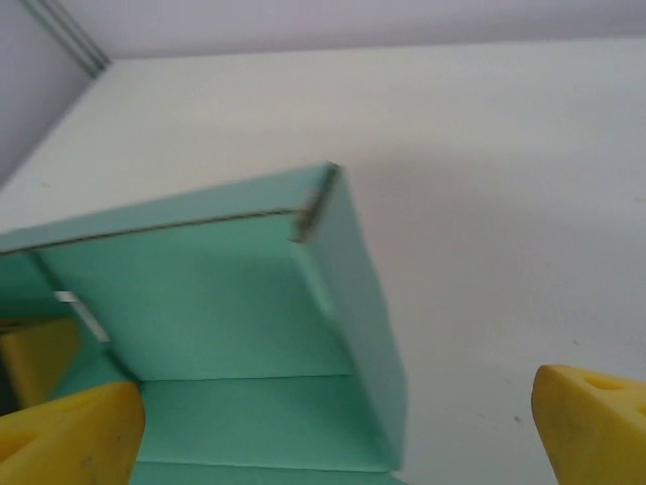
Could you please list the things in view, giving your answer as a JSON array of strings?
["teal open box", "yellow object inside the box", "white table", "two yellow gripper fingers"]
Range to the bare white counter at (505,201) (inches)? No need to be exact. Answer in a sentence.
The range from the camera to the bare white counter at (505,201) is 11 inches.
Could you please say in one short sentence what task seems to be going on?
The gripper seems to be putting something into an open container or taking something out of it.
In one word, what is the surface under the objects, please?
Table
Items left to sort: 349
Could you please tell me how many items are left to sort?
There are 349 items left to sort.
